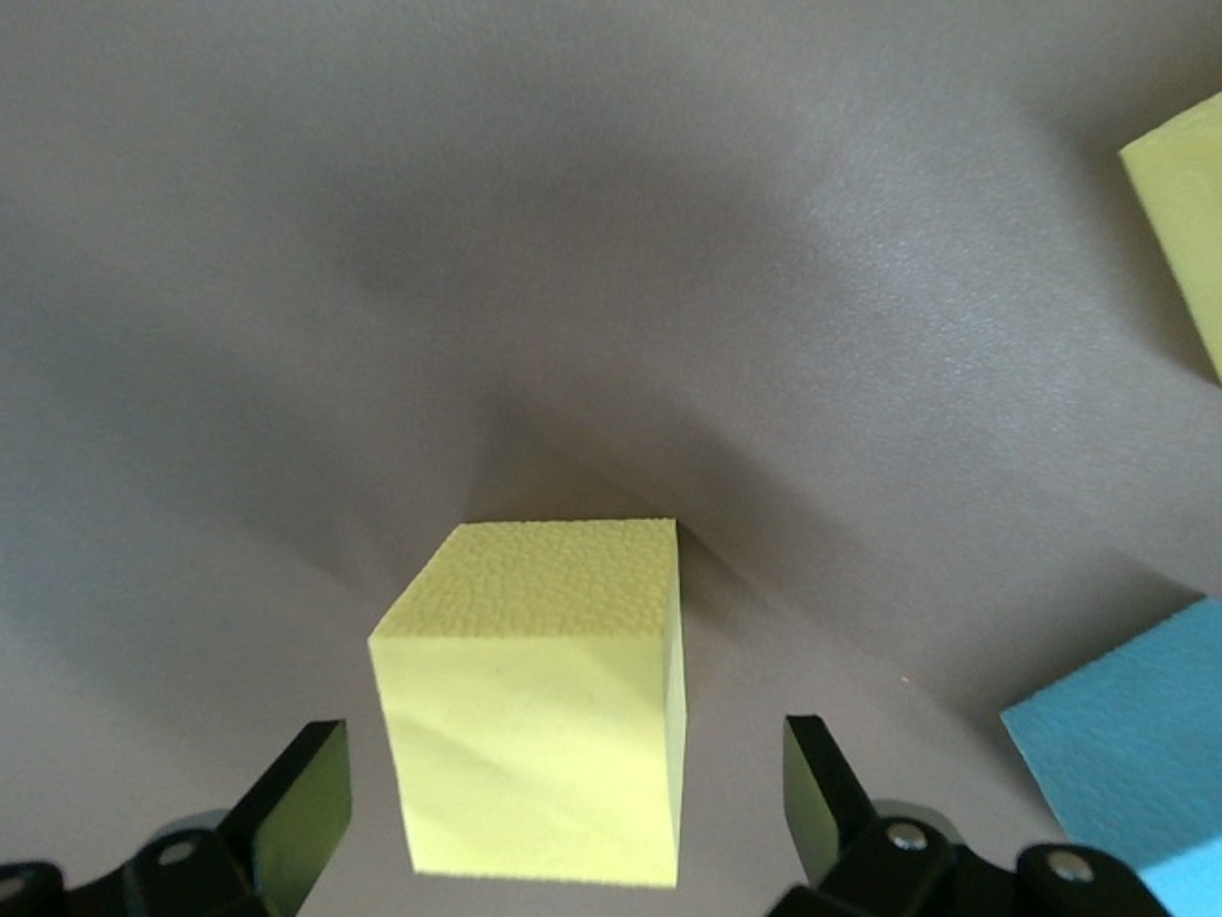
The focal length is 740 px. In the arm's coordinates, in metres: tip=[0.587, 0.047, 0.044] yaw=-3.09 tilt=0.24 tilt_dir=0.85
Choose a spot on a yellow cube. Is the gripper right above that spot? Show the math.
Yellow cube: at (537, 669)
Going straight down, the gripper lands at: (566, 730)
Gap right in the image ≈ -0.004 m
Gap up in the image ≈ 0.021 m
Image right, in the arm's axes = (cos(yaw), sin(yaw)) = (cos(-3.09), sin(-3.09)) = (-0.999, -0.052)
Image up, in the arm's axes = (-sin(yaw), cos(yaw)) = (0.052, -0.999)
Move = gap right × image right + gap up × image up = -0.004 × (-0.999, -0.052) + 0.021 × (0.052, -0.999) = (0.005, -0.021) m
Goal = tip + move = (0.587, 0.047) + (0.005, -0.021) = (0.592, 0.026) m
Length of the move = √(0.005² + (-0.021)²) = 0.022 m
Lined up (within 0.02 m)? 0.022 ≥ 0.02, so no
